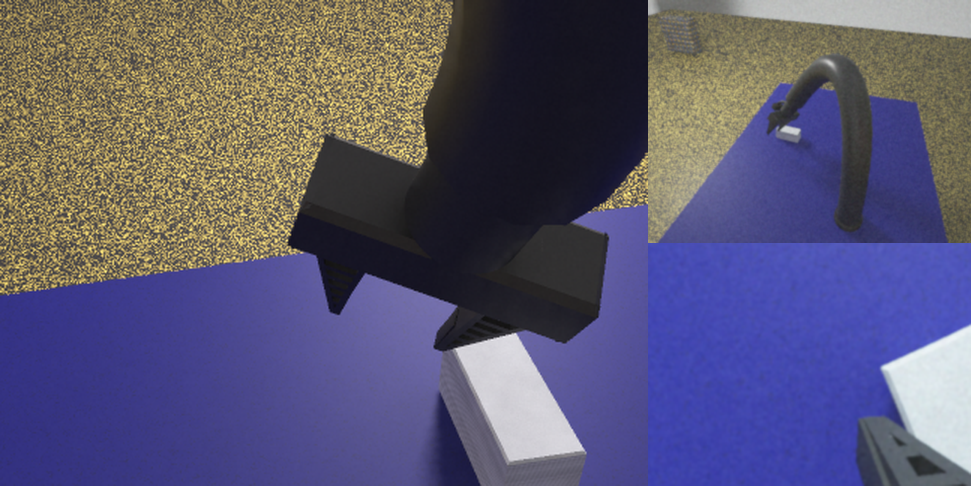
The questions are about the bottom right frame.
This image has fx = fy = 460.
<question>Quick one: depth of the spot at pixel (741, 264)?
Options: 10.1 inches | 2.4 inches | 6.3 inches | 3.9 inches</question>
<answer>6.3 inches</answer>
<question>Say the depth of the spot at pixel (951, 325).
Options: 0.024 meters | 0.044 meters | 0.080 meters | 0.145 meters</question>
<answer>0.145 meters</answer>
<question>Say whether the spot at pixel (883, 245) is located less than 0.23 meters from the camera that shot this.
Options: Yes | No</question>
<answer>Yes</answer>
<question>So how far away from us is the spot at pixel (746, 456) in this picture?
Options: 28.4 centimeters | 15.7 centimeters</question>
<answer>15.7 centimeters</answer>
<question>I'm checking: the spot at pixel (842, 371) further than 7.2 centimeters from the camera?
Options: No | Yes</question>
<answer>Yes</answer>
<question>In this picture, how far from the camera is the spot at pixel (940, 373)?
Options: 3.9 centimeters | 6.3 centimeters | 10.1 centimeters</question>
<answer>10.1 centimeters</answer>
